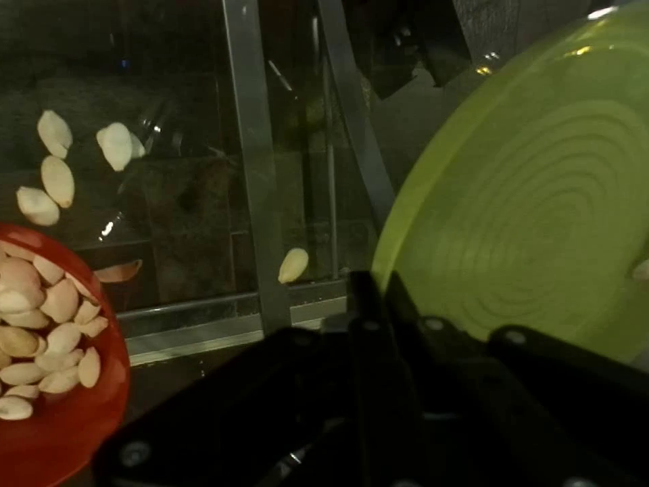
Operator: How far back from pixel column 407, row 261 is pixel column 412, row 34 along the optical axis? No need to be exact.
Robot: 30 inches farther.
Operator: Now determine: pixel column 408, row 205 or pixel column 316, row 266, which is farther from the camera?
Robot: Pixel column 316, row 266.
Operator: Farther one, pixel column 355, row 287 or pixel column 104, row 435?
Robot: pixel column 104, row 435
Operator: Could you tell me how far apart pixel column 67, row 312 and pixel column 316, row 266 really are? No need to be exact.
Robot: Roughly 34 inches in a straight line.
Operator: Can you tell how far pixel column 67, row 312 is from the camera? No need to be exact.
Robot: Approximately 8 inches.
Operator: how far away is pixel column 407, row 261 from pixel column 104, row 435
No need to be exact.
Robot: Best guess: 5 inches.
